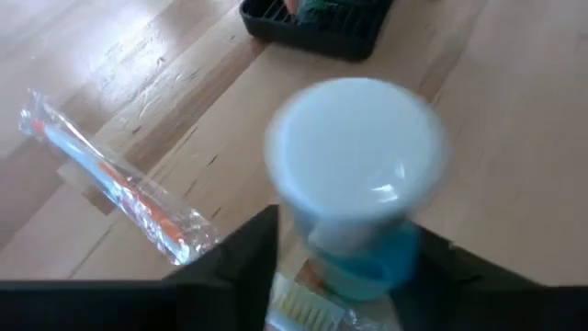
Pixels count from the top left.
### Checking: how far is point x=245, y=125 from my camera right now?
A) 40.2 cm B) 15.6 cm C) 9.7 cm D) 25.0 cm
B

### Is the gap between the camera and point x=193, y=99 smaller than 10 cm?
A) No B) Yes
A

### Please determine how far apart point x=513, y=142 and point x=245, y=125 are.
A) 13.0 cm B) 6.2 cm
A

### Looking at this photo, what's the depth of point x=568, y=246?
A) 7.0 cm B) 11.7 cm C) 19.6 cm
B

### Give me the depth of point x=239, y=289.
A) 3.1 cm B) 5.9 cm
B

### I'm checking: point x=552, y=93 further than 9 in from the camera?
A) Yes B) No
B

